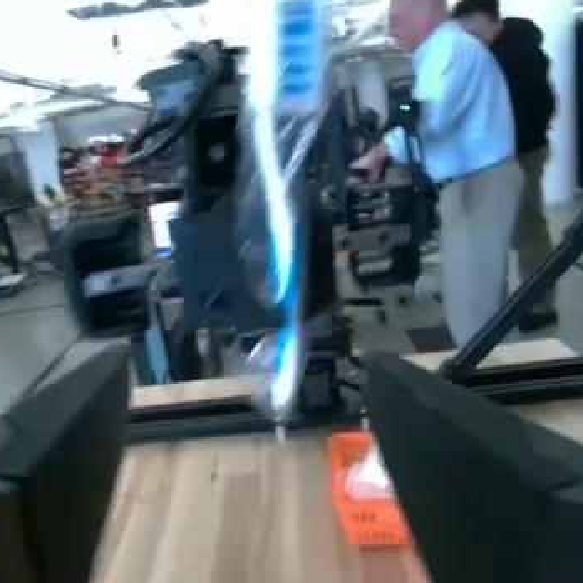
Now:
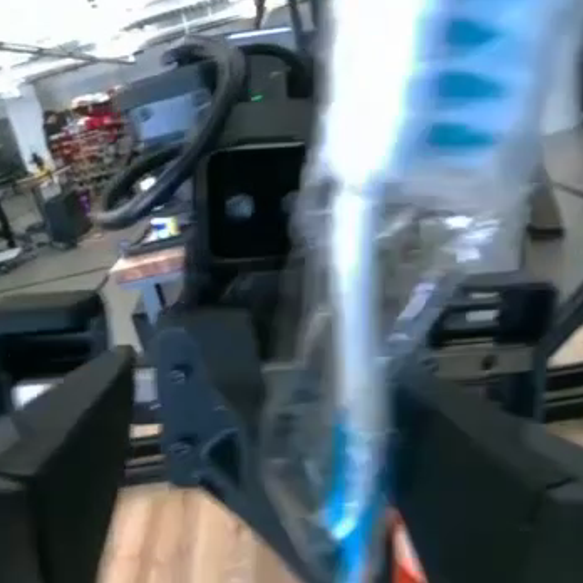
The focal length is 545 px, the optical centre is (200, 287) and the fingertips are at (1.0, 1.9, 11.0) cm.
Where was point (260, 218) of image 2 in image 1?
[228, 159]
